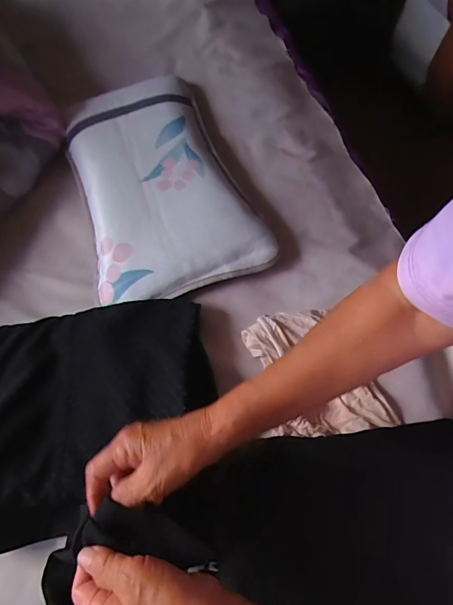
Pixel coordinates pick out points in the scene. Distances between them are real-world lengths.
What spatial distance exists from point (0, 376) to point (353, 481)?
0.419 metres

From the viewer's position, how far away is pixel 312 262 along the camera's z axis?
0.566 meters

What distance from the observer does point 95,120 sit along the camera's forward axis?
2.208ft

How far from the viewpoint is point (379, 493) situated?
40.1 centimetres

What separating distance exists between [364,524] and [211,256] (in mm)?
353

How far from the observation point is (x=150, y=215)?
1.826 ft

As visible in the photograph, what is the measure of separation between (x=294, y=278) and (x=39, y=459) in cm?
38.4

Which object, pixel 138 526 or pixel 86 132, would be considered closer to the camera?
pixel 138 526

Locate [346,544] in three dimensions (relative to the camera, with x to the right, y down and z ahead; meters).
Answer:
(0.119, 0.240, 0.388)

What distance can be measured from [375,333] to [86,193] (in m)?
0.509

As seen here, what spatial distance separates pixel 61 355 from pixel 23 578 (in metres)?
0.232

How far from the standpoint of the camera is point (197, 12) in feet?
2.915

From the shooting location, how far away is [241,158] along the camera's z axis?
661mm

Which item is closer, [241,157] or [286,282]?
[286,282]

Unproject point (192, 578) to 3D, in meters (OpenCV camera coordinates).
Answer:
(-0.024, 0.195, 0.276)

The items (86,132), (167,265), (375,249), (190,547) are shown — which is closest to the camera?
(190,547)

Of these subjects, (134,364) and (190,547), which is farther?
(134,364)

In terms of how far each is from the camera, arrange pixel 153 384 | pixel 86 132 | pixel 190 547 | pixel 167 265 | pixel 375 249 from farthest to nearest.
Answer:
1. pixel 86 132
2. pixel 375 249
3. pixel 167 265
4. pixel 153 384
5. pixel 190 547

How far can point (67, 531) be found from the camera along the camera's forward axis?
42.1 centimetres

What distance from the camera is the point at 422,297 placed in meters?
0.279

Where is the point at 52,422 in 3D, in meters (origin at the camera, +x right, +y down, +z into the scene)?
(-0.194, 0.133, 0.435)

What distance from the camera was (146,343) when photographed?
472 mm

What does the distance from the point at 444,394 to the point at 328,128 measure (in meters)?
0.496
